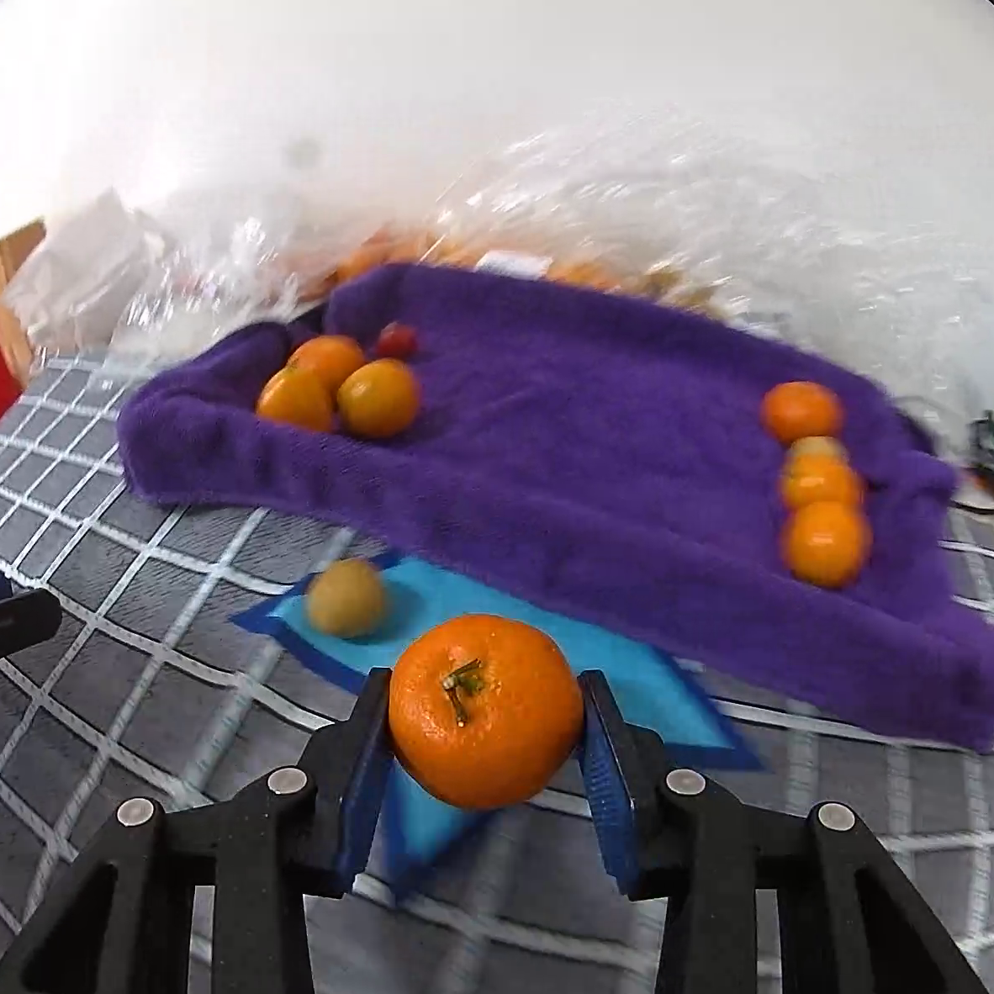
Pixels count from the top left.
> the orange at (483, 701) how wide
Looks like 3.8 cm.
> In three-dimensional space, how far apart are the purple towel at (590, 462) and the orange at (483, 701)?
The distance is about 14.3 cm.
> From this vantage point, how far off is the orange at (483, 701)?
It's about 9.3 cm away.
